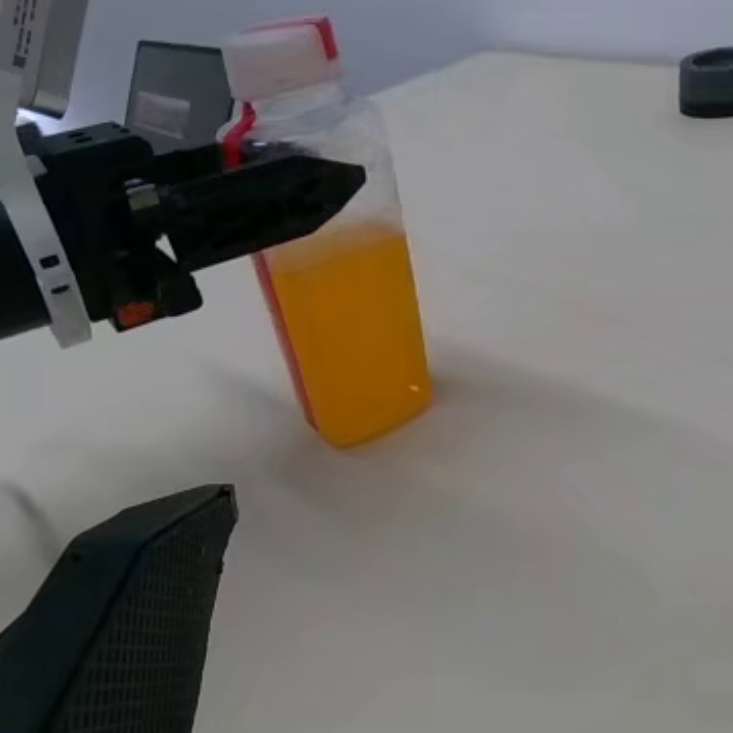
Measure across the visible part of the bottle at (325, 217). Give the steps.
Real size ≈ 16.0 cm
Endpoints: (273, 25), (383, 431)
Size in the image = √((383 − 273)² + (431 − 25)²) = 421 px
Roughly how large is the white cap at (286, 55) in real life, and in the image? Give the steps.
Real size ≈ 3.7 cm
Endpoints: (228, 70), (335, 44)
Size in the image = √((335 − 228)² + (70 − 44)²) = 110 px
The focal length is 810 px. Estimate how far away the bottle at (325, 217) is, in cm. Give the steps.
Depth = focal length × real size ÷ size in the image = 810 × 16.0 ÷ 421 = 30.8 cm
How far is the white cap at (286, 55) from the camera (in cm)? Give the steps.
Depth = focal length × real size ÷ size in the image = 810 × 3.7 ÷ 110 = 27.2 cm
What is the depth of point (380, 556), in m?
0.287
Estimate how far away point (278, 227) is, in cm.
27.2
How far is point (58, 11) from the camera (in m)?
0.229
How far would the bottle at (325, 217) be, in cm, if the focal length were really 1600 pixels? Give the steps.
Depth = focal length × real size ÷ size in the image = 1600 × 16.0 ÷ 421 = 60.8 cm
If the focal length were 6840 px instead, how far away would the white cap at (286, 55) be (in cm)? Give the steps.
Depth = focal length × real size ÷ size in the image = 6840 × 3.7 ÷ 110 = 230.1 cm
